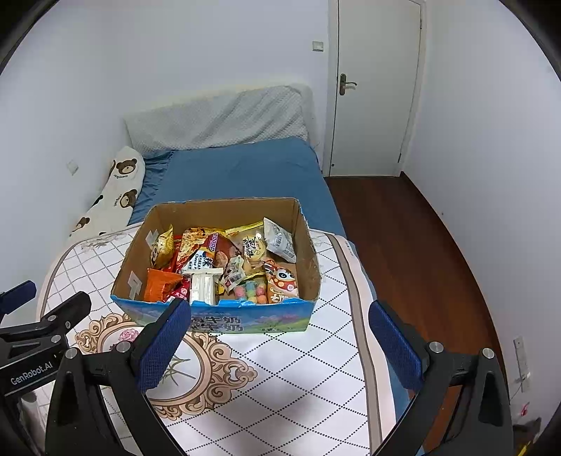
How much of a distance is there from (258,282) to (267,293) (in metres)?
0.050

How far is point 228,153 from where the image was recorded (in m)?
1.469

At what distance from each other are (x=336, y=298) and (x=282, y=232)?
17.6 centimetres

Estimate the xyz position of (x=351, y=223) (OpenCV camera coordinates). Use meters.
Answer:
(0.553, -0.107, 1.596)

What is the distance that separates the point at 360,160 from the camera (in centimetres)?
193.6

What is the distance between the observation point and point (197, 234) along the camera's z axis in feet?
1.541

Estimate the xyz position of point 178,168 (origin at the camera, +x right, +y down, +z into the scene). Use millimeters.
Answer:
(-720, -493, 1375)

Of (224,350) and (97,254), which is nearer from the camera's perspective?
(224,350)

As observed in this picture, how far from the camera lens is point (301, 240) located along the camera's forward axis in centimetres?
42.9

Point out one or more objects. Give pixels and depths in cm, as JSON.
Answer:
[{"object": "cardboard box", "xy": [223, 210], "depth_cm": 46.2}, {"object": "orange pack", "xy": [159, 286], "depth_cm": 34.8}, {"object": "white bar", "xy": [203, 286], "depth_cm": 36.3}, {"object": "white diamond-pattern mat", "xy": [316, 378], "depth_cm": 29.0}, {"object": "shut door", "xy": [372, 87], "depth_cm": 137.6}]

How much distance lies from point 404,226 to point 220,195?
56.10 inches

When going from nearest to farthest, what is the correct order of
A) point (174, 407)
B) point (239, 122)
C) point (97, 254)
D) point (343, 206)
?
point (174, 407) < point (97, 254) < point (239, 122) < point (343, 206)

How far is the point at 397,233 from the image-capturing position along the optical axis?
4.978ft

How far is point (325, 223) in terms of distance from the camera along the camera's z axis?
100.5cm

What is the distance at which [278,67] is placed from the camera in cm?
125.2

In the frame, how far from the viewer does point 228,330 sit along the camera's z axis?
0.335 metres

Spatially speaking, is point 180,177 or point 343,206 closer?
point 180,177

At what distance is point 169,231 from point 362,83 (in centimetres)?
181.5
